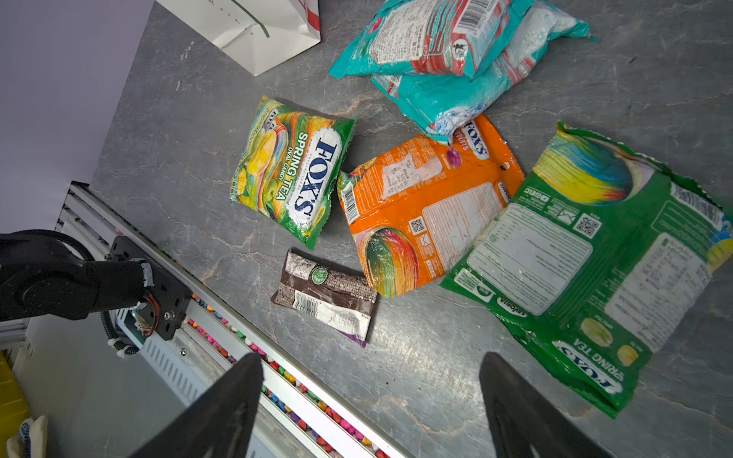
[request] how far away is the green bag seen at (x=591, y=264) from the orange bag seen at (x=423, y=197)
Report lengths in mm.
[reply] 118
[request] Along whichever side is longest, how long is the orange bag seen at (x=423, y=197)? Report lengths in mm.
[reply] 152
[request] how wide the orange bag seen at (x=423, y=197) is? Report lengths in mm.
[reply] 107
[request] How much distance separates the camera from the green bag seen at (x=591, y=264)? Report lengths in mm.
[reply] 165
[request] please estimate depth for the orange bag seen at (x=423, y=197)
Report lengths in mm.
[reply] 213
